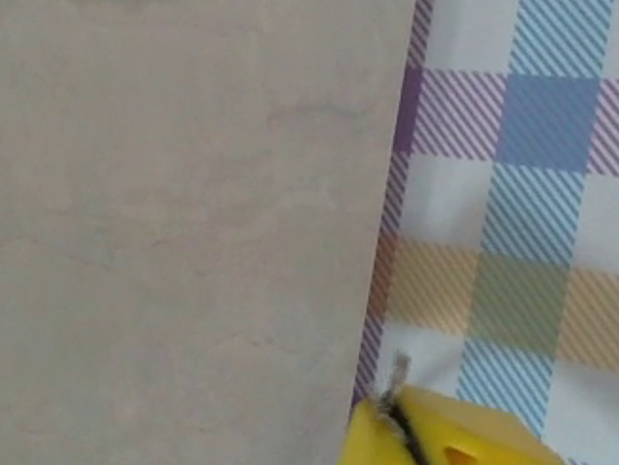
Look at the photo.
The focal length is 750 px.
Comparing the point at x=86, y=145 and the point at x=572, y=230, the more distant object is the point at x=572, y=230.
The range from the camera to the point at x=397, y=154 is 78.0 cm.
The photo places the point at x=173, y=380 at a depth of 47.3 cm.
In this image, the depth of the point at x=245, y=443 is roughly 56.1 cm.
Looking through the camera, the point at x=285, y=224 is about 56.0 cm away.
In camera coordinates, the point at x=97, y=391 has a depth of 41.7 cm.
